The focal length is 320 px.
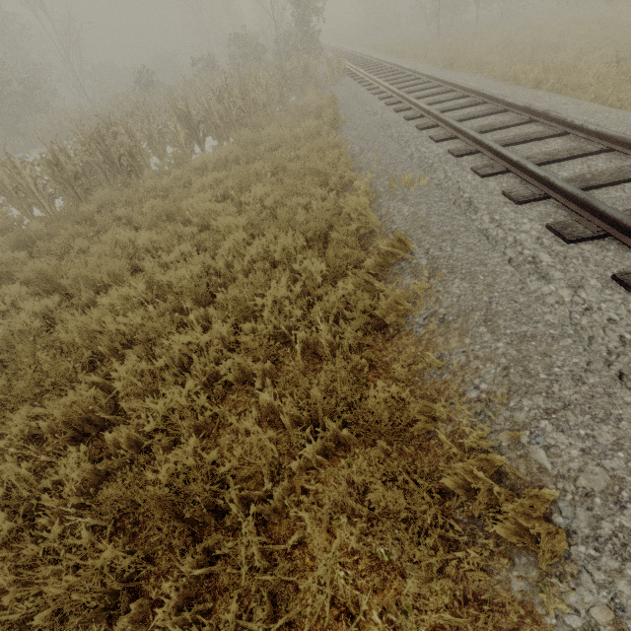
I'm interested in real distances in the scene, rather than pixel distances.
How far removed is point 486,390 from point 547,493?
0.83 metres

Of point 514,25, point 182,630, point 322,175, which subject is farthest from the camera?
point 514,25

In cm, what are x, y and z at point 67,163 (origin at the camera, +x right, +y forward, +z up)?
(-706, 898, 434)

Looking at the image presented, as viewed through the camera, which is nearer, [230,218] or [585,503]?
[585,503]

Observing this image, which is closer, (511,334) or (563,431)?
(563,431)

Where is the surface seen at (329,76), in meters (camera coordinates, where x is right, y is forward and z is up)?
(0.70, 15.45, 11.71)

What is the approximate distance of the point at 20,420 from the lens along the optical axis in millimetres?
3336

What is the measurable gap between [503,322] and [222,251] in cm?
415

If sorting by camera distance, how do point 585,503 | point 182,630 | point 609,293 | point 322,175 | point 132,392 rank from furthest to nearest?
point 322,175, point 132,392, point 609,293, point 182,630, point 585,503

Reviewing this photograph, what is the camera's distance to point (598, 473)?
2037mm

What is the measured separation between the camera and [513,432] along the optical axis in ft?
7.34

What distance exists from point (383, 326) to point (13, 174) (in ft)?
36.7

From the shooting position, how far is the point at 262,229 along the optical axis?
6.08 meters

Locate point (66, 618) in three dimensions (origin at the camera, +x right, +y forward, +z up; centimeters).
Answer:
(-190, 241, -231)

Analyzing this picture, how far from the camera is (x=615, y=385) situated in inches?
95.3

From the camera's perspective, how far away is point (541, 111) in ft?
20.1

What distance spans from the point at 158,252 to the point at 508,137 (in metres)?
6.86

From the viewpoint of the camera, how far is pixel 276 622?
2.18 metres

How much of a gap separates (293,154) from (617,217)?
749cm

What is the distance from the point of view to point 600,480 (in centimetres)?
201

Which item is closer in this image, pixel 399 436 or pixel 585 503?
pixel 585 503

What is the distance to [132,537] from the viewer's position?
273cm

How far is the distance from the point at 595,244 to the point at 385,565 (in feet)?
12.4
